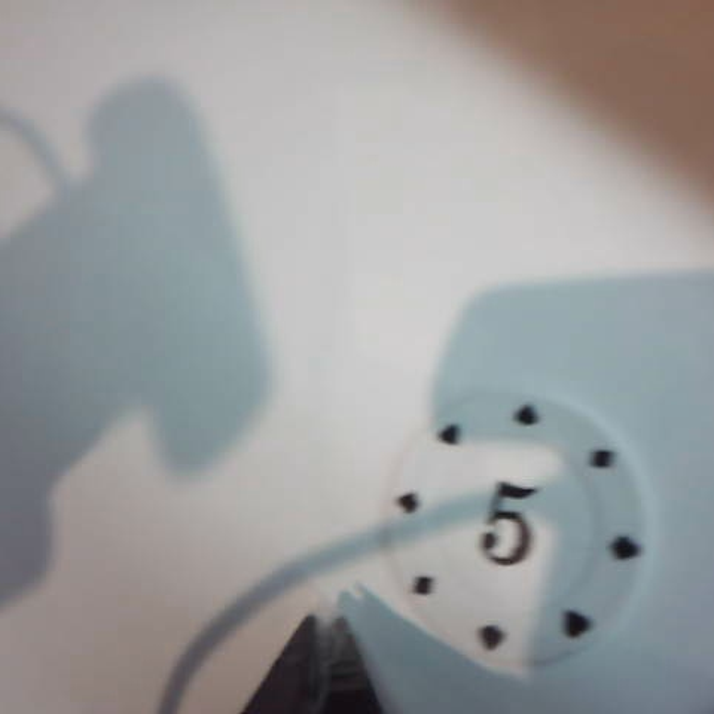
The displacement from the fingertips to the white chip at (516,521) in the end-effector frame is 28 mm to the right, 6 mm up and 13 mm forward.
